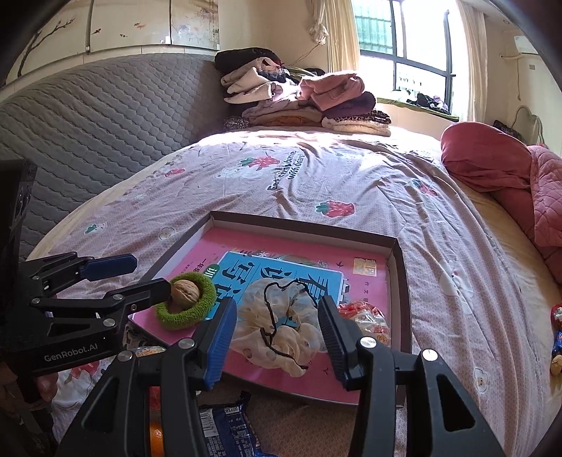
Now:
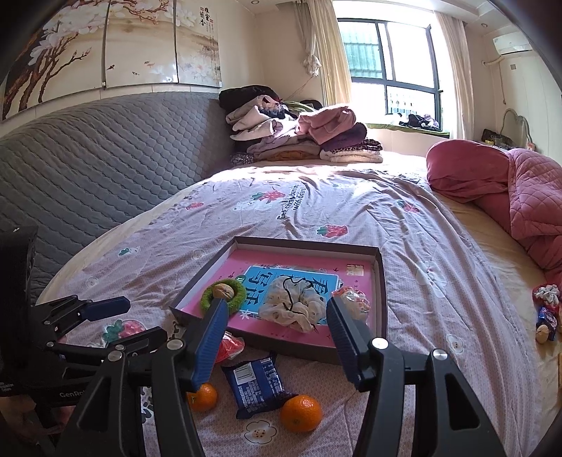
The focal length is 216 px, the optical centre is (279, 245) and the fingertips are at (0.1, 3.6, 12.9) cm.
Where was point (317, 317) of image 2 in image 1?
[311, 351]
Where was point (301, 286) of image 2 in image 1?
[291, 292]
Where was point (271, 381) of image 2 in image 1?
[240, 441]
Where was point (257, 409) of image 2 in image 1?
out of view
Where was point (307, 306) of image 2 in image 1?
[297, 332]
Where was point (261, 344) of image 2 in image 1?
[229, 380]
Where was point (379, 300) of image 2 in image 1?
[398, 315]
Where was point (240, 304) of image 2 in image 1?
[205, 312]
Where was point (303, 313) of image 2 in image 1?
[290, 353]
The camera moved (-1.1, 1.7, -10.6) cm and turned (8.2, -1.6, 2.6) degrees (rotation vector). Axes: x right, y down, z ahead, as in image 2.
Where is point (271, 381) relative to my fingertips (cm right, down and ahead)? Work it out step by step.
In image 1: (240, 441)
Lens distortion: too large to triangulate
Estimated depth ≈ 19.3 cm
Right of the camera ≈ -0.8 cm
Down from the camera ≈ 14.1 cm
Offset = (right, down, depth) − fingertips = (-0.8, 14.1, 19.3) − (0.1, 3.6, 12.9) = (-0.9, 10.5, 6.4) cm
Is that point where the fingertips would close? no
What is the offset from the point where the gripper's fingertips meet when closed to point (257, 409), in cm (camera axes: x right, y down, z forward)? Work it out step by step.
In image 1: out of view, so can't triangulate
Estimated depth ≈ 17.4 cm
Right of the camera ≈ -2.2 cm
Down from the camera ≈ 16.7 cm
Offset = (right, down, depth) − fingertips = (-2.2, 16.7, 17.4) − (0.1, 3.6, 12.9) = (-2.3, 13.1, 4.5) cm
Is that point where the fingertips would close? no
